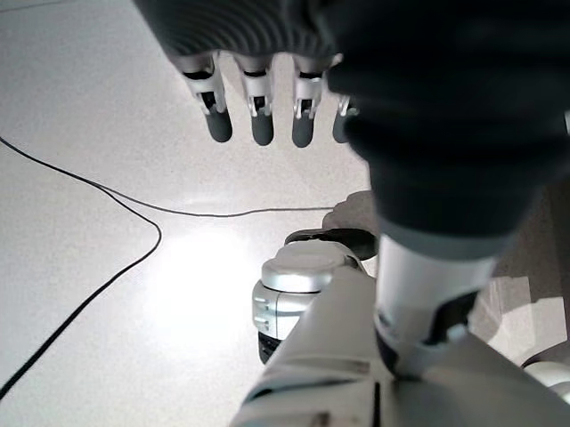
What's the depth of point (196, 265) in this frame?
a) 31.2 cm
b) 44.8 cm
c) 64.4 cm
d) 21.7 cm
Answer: c
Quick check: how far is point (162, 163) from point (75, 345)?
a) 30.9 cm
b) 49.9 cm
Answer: b
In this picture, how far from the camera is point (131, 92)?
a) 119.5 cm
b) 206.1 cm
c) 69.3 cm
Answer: c
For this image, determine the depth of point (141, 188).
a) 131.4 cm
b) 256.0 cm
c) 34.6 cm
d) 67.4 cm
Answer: d
